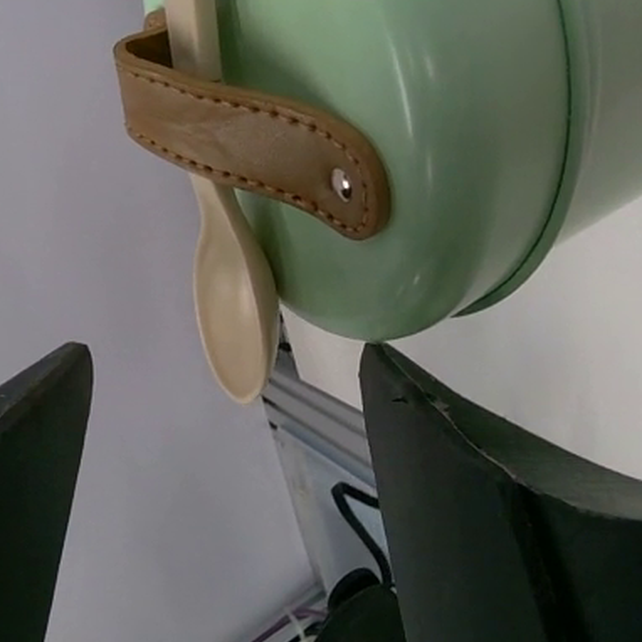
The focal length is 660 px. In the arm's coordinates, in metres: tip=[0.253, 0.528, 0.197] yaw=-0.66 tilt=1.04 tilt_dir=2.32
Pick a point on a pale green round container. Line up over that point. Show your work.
Pale green round container: pixel (542, 29)
Going straight down, the gripper lands at: (241, 344)
Gap right in the picture ≈ 0.030 m
Gap up in the picture ≈ 0.079 m
Picture right, in the arm's axes = (cos(yaw), sin(yaw)) = (cos(-0.66), sin(-0.66)) = (0.790, -0.613)
Picture up, in the arm's axes = (-sin(yaw), cos(yaw)) = (0.613, 0.790)
Move = gap right * picture right + gap up * picture up = 0.030 * (0.790, -0.613) + 0.079 * (0.613, 0.790) = (0.072, 0.044) m
Goal = tip + move = (0.253, 0.528) + (0.072, 0.044) = (0.325, 0.572) m
Distance to move = sqrt(0.072^2 + 0.044^2) = 0.084 m
Already lined up (within 0.02 m)? 0.084 >= 0.02, so no
